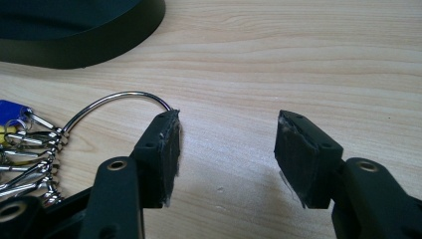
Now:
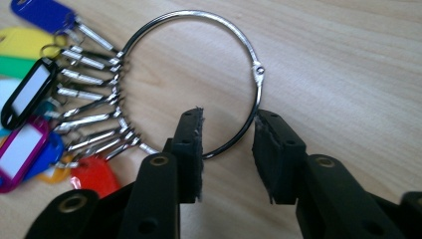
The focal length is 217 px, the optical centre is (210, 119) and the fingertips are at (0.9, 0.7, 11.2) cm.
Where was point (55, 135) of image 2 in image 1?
out of view
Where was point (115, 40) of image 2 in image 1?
[60, 122]
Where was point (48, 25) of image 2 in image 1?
[2, 119]
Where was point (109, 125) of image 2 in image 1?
[37, 194]
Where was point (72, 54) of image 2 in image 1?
[15, 136]
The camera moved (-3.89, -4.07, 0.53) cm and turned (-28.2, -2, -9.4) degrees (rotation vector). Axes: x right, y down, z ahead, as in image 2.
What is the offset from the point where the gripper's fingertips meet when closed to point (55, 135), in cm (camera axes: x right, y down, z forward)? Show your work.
Match in image 1: out of view, so can't triangulate
Depth by eye: about 12.2 cm
Right of the camera = (x - centre x) * depth / focal length = (55 - 210) * 12.2 / 217 = -8.7 cm
Down from the camera = (y - centre y) * depth / focal length = (135 - 119) * 12.2 / 217 = 0.9 cm
From the fingertips = (right, down, depth) - fingertips = (-8.7, 0.9, 12.2) - (0.9, 0.7, 11.2) = (-9.6, 0.2, 1.0) cm
Between the fingers? no
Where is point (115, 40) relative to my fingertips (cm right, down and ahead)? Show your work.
Match in image 1: (60, 122)
Lens distortion: small
Without the rotation = (60, 122) rotated by (28.2, 2, 9.4) degrees = (60, -21)
Shift in y = -21 - 40 = -61 px
Pixels from centre = -21 - 119 = -140 px
Depth = (focal length * move down - pixels from centre * move ahead) / shift = (217 * (-4.07) - (-140) * 0.53) / (-61) = (-883.19 - (-74.2)) / (-61) = -808.99 / (-61) = 13.3 cm
Right of the camera = (x - centre x) * depth / focal length = (115 - 210) * 13.3 / 217 = -5.8 cm
Down from the camera = (y - centre y) * depth / focal length = (40 - 119) * 13.3 / 217 = -4.8 cm
From the fingertips = (right, down, depth) - fingertips = (-5.8, -4.8, 13.3) - (0.9, 0.7, 11.2) = (-6.7, -5.5, 2.1) cm
Between the fingers? no
